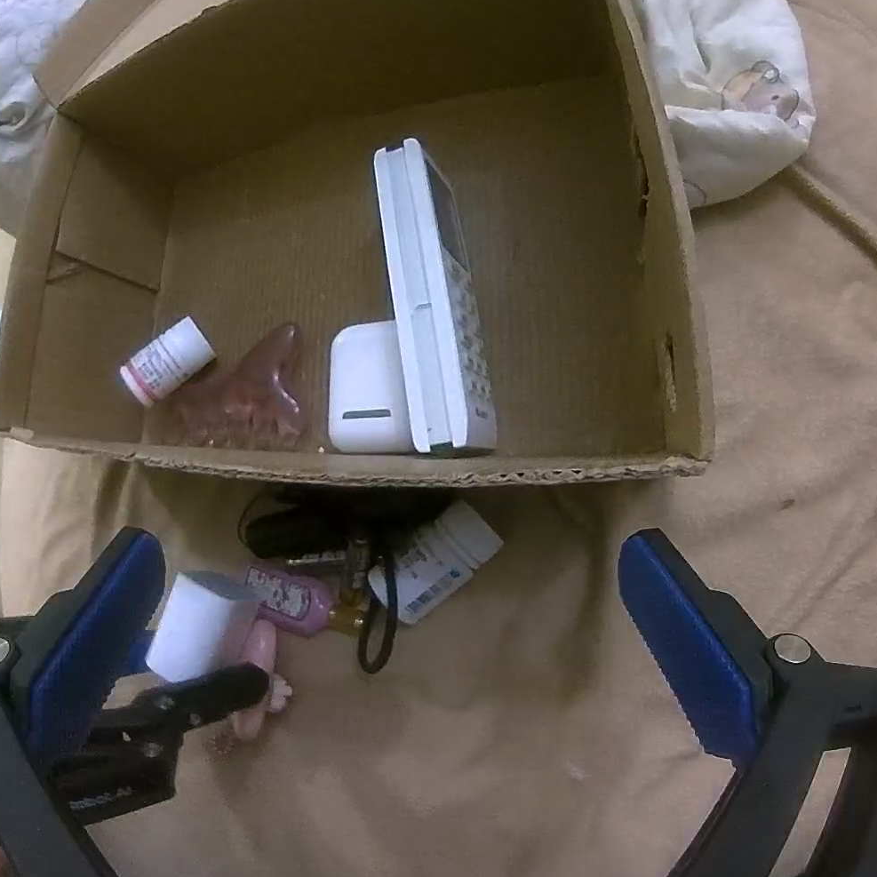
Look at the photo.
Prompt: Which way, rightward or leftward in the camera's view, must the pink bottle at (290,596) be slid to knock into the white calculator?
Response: rightward

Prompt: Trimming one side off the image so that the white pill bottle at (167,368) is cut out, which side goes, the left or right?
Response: left

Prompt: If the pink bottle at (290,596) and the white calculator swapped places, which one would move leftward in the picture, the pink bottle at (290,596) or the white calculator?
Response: the white calculator

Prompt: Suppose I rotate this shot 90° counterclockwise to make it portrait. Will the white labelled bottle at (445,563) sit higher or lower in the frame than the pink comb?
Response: higher

